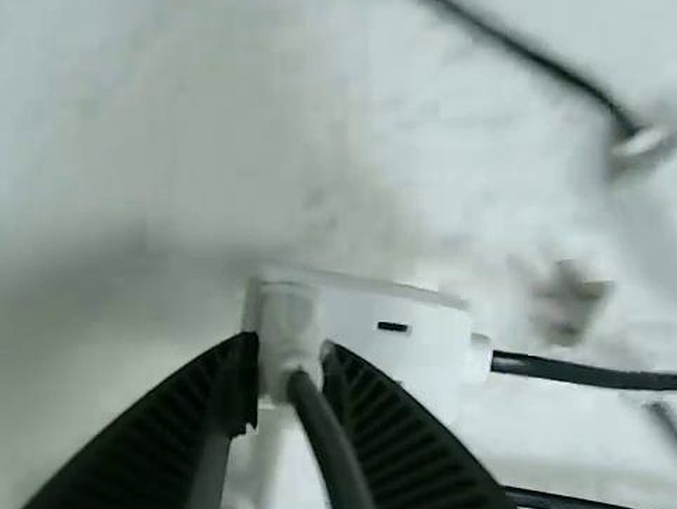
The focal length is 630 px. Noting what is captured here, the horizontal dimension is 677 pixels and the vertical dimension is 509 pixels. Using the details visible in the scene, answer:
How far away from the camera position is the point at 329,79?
7.22 inches

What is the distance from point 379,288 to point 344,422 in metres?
0.049

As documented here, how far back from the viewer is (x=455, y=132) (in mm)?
189

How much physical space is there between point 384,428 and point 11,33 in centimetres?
14.5

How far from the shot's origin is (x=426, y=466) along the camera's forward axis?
0.316 feet

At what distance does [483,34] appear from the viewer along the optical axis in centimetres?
19.1

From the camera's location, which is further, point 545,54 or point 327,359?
point 545,54

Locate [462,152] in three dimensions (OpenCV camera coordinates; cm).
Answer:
(3.7, -3.0, 18.9)

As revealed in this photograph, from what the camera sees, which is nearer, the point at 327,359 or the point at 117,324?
the point at 327,359

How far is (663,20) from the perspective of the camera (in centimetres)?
20.1

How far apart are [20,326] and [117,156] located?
0.053 metres

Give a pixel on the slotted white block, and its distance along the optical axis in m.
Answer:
(395, 328), 0.150 m

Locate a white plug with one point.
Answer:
[284,322]

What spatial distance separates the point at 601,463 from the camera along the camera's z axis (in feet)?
0.632

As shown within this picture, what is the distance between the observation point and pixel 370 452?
0.101 meters

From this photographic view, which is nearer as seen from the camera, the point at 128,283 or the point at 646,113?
the point at 128,283

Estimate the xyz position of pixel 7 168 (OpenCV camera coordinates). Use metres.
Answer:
(-0.089, -0.023, 0.169)

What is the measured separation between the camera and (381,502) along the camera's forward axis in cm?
8.8
